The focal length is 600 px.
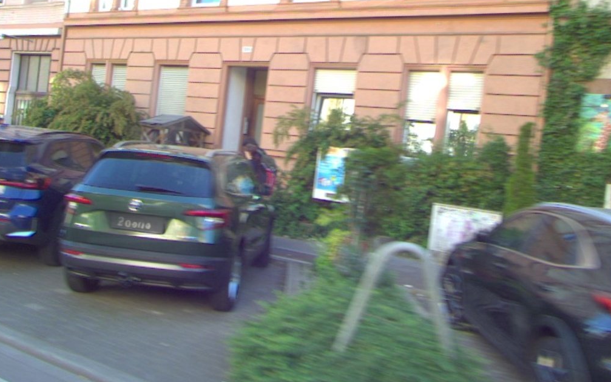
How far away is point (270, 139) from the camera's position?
46.8ft

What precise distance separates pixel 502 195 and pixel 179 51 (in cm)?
944

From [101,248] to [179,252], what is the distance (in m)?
0.74

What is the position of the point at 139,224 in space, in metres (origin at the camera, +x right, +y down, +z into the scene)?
(-1.53, 0.29, 5.51)

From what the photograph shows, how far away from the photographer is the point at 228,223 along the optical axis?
5.90 m

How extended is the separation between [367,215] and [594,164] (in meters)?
4.94

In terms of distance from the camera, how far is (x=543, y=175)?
11163 millimetres

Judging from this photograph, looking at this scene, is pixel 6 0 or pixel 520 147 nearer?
pixel 520 147

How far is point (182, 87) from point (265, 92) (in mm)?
2222

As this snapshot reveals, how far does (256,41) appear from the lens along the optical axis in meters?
14.5

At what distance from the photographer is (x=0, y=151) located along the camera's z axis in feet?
22.1

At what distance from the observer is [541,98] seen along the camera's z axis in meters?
11.2

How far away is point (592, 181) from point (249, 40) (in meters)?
8.31

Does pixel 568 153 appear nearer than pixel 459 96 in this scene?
Yes

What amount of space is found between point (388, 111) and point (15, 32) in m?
13.2

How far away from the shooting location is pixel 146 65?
1635 centimetres

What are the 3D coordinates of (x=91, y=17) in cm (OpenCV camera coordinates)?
(-629, -490, 1741)

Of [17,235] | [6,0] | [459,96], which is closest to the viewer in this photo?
[17,235]

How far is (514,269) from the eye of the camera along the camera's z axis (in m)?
4.89

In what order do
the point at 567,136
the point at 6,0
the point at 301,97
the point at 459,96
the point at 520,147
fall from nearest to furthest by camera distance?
the point at 520,147
the point at 567,136
the point at 459,96
the point at 301,97
the point at 6,0

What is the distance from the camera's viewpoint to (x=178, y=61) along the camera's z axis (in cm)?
1580

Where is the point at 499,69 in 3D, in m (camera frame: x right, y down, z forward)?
(3.75, -2.27, 11.64)

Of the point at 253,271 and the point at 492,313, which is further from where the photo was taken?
the point at 253,271
